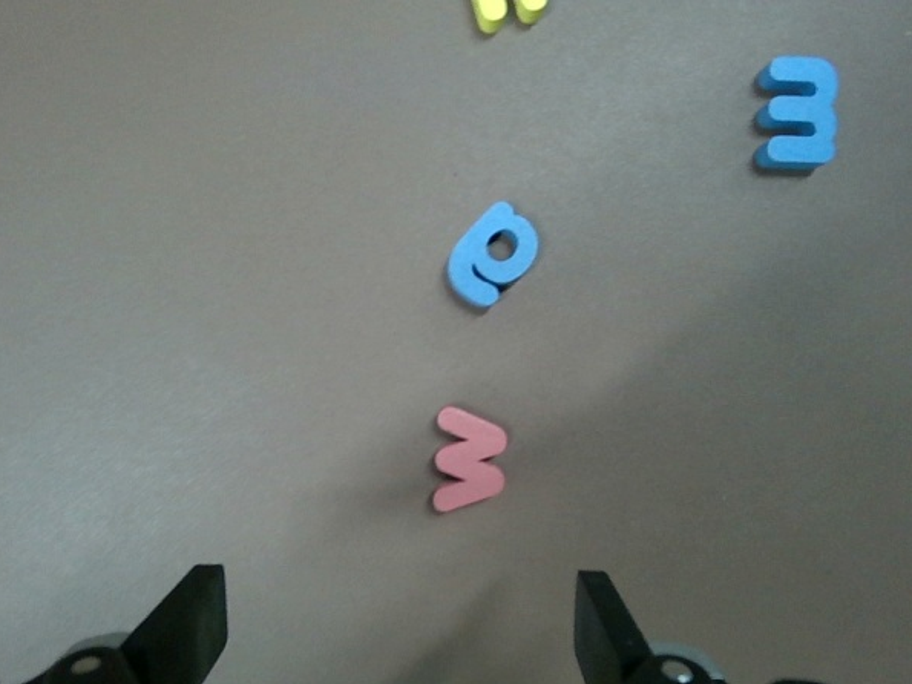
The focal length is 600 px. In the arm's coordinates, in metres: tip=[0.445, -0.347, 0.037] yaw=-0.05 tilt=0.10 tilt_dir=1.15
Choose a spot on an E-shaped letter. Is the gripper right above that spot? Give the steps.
E-shaped letter: pixel (796, 114)
Going straight down, the gripper lands at: (405, 551)
Offset right in the picture ≈ 0.138 m
Offset up in the picture ≈ 0.151 m
Picture right, in the arm's axes = (cos(yaw), sin(yaw)) = (cos(-0.05), sin(-0.05)) = (0.999, -0.050)
Picture up, in the arm's axes = (-sin(yaw), cos(yaw)) = (0.050, 0.999)
Move = offset right × picture right + offset up × picture up = 0.138 × (0.999, -0.050) + 0.151 × (0.050, 0.999) = (0.145, 0.144) m
New position = tip + move = (0.445, -0.347) + (0.145, 0.144) = (0.590, -0.203) m
Distance to move = √(0.145² + 0.144²) = 0.204 m
Lined up (within 0.02 m)? 0.204 ≥ 0.02, so no
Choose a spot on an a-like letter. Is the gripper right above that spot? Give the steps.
A-like letter: pixel (491, 253)
Going straight down, the gripper lands at: (405, 551)
Offset right in the picture ≈ 0.031 m
Offset up in the picture ≈ 0.105 m
Picture right, in the arm's axes = (cos(yaw), sin(yaw)) = (cos(-0.05), sin(-0.05)) = (0.999, -0.050)
Picture up, in the arm's axes = (-sin(yaw), cos(yaw)) = (0.050, 0.999)
Move = offset right × picture right + offset up × picture up = 0.031 × (0.999, -0.050) + 0.105 × (0.050, 0.999) = (0.036, 0.103) m
New position = tip + move = (0.445, -0.347) + (0.036, 0.103) = (0.481, -0.244) m
Distance to move = √(0.036² + 0.103²) = 0.109 m
Lined up (within 0.02 m)? 0.109 ≥ 0.02, so no
